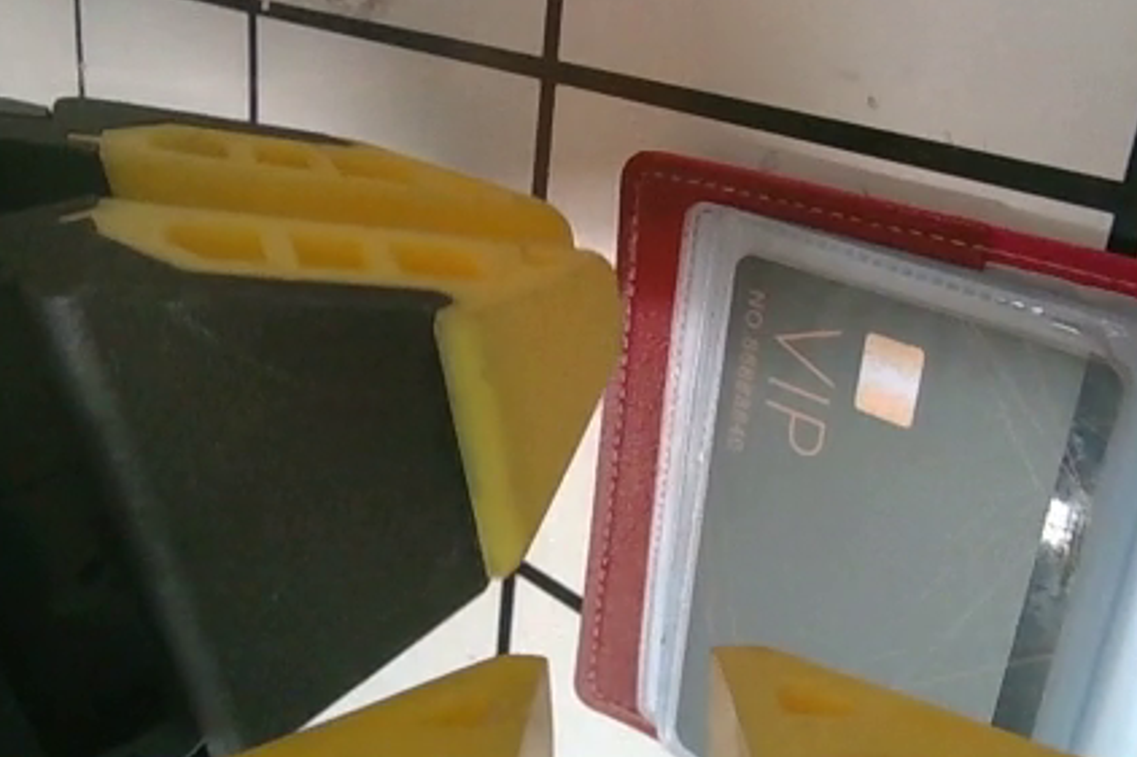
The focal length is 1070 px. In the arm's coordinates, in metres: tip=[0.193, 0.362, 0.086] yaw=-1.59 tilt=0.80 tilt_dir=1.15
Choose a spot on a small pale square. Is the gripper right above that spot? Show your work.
Small pale square: pixel (890, 370)
Spot straight below the gripper: (970, 505)
Error right in the picture ≈ -0.011 m
Error up in the picture ≈ 0.017 m
Picture right, in the arm's axes = (cos(yaw), sin(yaw)) = (cos(-1.59), sin(-1.59)) = (-0.019, -1.000)
Picture up, in the arm's axes = (-sin(yaw), cos(yaw)) = (1.000, -0.019)
Move = error right × picture right + error up × picture up = -0.011 × (-0.019, -1.000) + 0.017 × (1.000, -0.019) = (0.017, 0.011) m
Goal = tip + move = (0.193, 0.362) + (0.017, 0.011) = (0.210, 0.373) m
Length of the move = √(0.017² + 0.011²) = 0.02025 m
Lined up (within 0.02 m)? 0.02025 ≥ 0.02, so no
